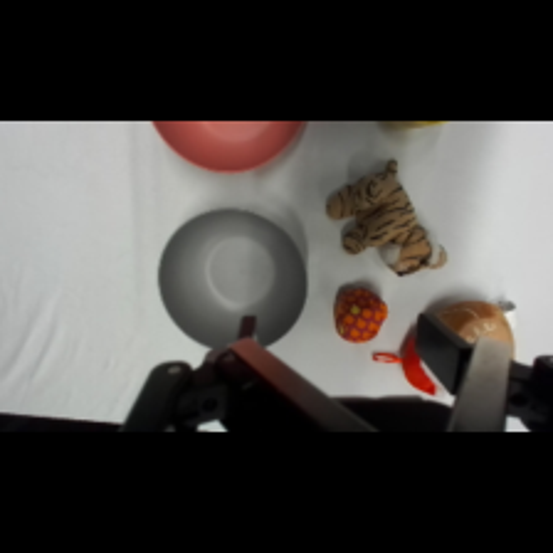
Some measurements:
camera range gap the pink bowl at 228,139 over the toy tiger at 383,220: 50 millimeters
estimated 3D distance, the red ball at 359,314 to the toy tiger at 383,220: 114 millimeters
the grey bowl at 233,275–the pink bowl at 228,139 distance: 171 millimeters
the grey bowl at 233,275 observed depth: 409 millimeters
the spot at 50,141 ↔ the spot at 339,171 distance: 366 millimeters
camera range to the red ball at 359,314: 359 millimeters
